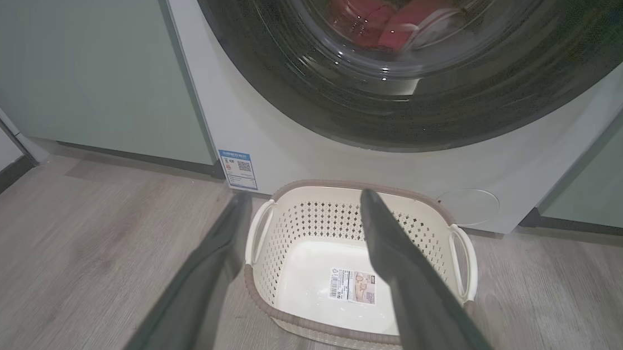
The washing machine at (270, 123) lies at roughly 49 cm from the camera.
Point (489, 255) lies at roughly 56 cm from the camera.
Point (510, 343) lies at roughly 44 cm from the camera.
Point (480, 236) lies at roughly 59 cm from the camera.
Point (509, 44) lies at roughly 31 cm from the camera.
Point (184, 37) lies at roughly 42 cm from the camera.
